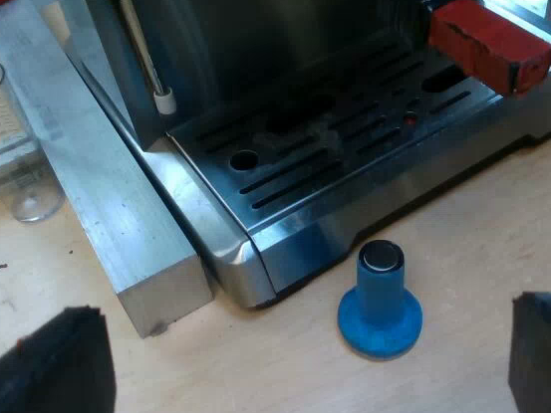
Prompt: In this photo, does the brushed-steel espresso machine located at <218, 17> lie less than 10 inches from the point the shot was taken from?
Response: no

Prompt: Distance, the surface at <440, 48> to the brushed-steel espresso machine located at <218, 17>?
Response: 7.5 inches

Prompt: For the pale wooden table located at <467, 246> and the surface at <481, 395>, which is farther from the camera?
Response: the pale wooden table located at <467, 246>

Prompt: What distance separates the surface at <124, 104> from the camera?
Response: 17.1 inches

